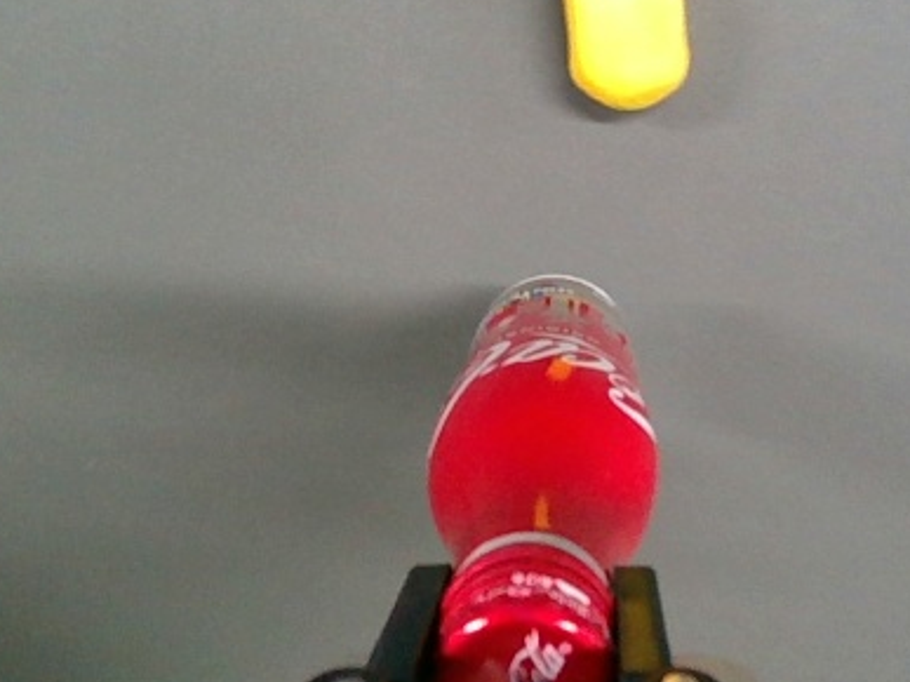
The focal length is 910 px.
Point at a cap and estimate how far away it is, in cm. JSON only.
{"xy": [527, 669], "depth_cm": 12.3}
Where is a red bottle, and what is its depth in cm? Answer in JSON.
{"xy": [544, 448], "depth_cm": 17.1}
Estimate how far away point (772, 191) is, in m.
0.379
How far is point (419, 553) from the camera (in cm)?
42.2
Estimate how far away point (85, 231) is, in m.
0.375
